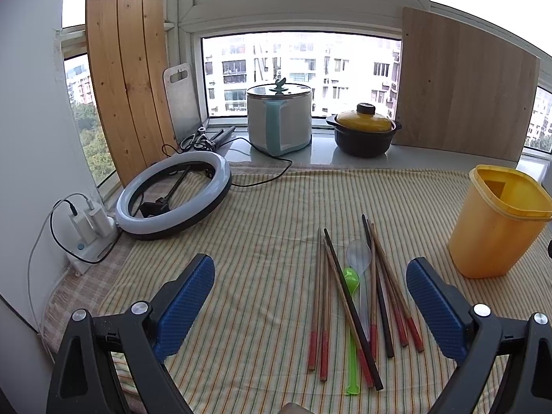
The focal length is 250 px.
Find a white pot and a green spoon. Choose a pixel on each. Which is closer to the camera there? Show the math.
White pot: pixel (279, 118), depth ≈ 49.6 cm
Green spoon: pixel (352, 360), depth ≈ 20.9 cm
Compare the depths: 20.9 < 49.6
Answer: green spoon
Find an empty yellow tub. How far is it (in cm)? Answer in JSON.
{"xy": [500, 221], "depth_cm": 22.0}
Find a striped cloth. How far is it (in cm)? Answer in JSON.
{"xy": [247, 256], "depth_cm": 32.7}
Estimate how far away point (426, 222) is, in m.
0.39
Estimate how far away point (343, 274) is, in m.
0.30
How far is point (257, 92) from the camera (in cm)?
53.0
